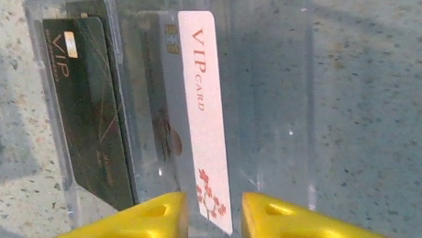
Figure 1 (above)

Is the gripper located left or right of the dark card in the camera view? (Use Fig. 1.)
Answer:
right
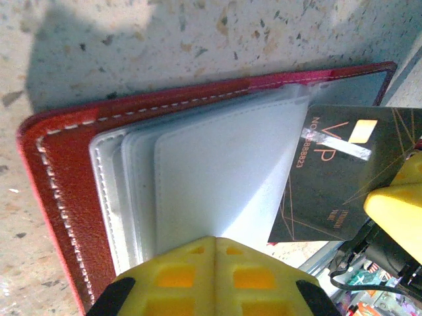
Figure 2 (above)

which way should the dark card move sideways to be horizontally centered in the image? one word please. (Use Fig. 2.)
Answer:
left
